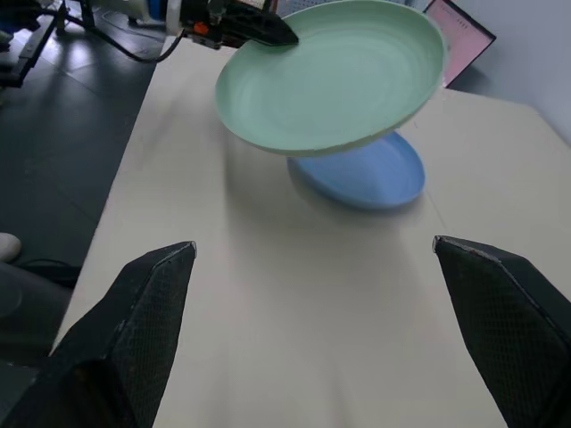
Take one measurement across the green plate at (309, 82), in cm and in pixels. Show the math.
Physical size ≈ 20.6 cm
Endpoints: (217, 107), (445, 47)
Apparent size = sqrt((445 - 217)^2 + (107 - 47)^2) = 236 px
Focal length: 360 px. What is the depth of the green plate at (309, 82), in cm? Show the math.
Depth = focal length * physical size / apparent size = 360 * 20.6 / 236 = 31.4 cm
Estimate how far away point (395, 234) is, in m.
0.420
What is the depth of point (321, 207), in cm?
41.7
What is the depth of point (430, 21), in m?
0.292
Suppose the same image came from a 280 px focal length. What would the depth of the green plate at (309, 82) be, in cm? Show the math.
Depth = focal length * physical size / apparent size = 280 * 20.6 / 236 = 24.4 cm
